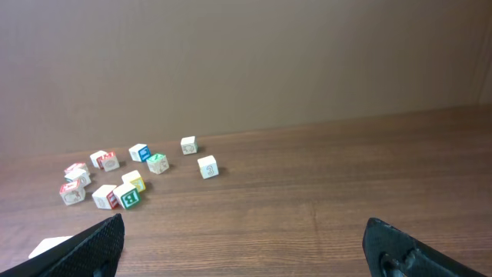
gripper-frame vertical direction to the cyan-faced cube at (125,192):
down
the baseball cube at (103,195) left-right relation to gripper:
left
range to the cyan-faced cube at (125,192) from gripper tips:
0.381 m
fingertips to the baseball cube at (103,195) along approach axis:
0.261 m
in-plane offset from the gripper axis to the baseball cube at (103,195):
0.235 m left; 0.188 m down
